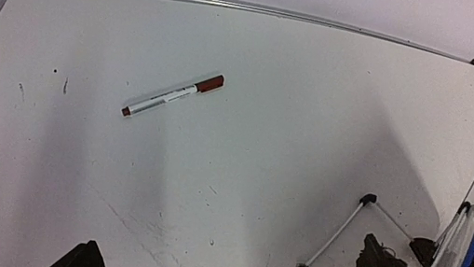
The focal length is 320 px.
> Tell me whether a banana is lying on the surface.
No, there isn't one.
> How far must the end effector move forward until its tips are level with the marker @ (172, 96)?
Around 29.9 centimetres.
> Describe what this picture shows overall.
A pen-like item with a white barrel and dark reddish ends lies on a pale, scuffed surface marked with small dark specks and scratches. Parts of a device with thin metallic rods and black fittings show at the lower right, near a soft shadow, and another dark piece shows at the bottom left. A pale strip runs along the top edge of the surface.
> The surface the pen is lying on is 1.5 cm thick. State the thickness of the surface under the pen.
1.5 cm
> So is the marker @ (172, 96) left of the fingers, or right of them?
Left.
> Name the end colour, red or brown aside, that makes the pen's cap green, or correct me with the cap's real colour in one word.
Red
